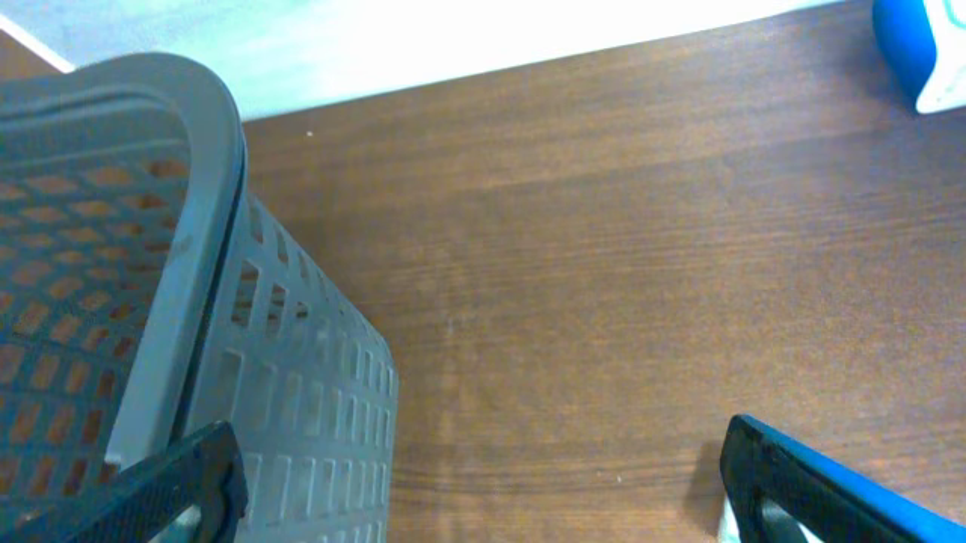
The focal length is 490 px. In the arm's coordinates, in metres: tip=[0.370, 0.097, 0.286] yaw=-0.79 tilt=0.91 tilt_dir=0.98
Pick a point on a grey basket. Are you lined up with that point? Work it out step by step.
Grey basket: pixel (178, 323)
Going straight down, the gripper lands at: (581, 482)
Offset right in the picture ≈ -0.094 m
Offset up in the picture ≈ 0.036 m
Picture right, in the arm's axes = (cos(yaw), sin(yaw)) = (cos(-0.79), sin(-0.79)) = (0.704, -0.710)
Picture up, in the arm's axes = (-sin(yaw), cos(yaw)) = (0.710, 0.704)
Move = offset right × picture right + offset up × picture up = -0.094 × (0.704, -0.710) + 0.036 × (0.710, 0.704) = (-0.041, 0.092) m
Target = tip + move = (0.370, 0.097) + (-0.041, 0.092) = (0.329, 0.189) m
Length of the move = √((-0.041)² + 0.092²) = 0.101 m
Lined up (within 0.02 m)? 0.101 ≥ 0.02, so no
